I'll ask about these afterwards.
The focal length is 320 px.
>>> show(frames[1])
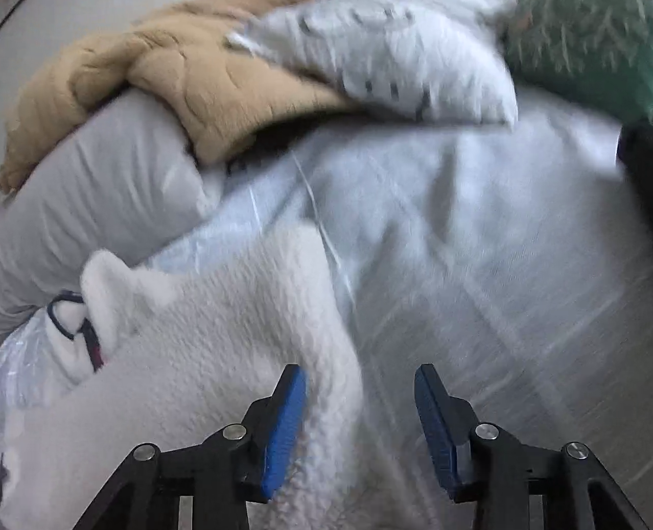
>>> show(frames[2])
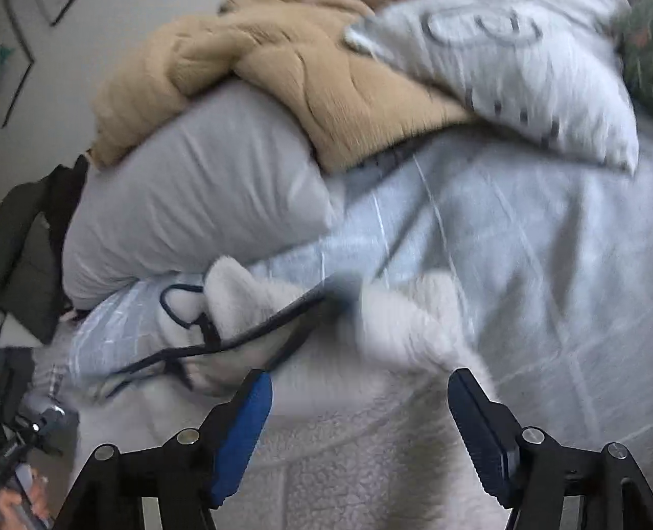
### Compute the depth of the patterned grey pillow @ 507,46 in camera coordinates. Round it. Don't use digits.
Twenty-three centimetres.

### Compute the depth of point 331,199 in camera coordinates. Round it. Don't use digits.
Thirty-four centimetres.

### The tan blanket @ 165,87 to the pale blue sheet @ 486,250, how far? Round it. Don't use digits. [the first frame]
Thirty-five centimetres.

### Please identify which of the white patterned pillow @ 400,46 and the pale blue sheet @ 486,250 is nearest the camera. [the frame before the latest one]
The pale blue sheet.

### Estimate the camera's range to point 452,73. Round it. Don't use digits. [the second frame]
Twenty-seven centimetres.

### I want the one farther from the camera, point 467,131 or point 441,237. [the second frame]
Point 467,131.

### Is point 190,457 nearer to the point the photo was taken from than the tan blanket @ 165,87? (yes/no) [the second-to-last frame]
Yes.

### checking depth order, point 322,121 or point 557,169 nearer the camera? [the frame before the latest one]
Point 557,169.

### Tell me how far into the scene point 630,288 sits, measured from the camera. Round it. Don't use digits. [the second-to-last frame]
Ten centimetres.

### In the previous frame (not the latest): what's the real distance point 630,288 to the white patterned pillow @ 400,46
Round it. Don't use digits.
Thirty-two centimetres.

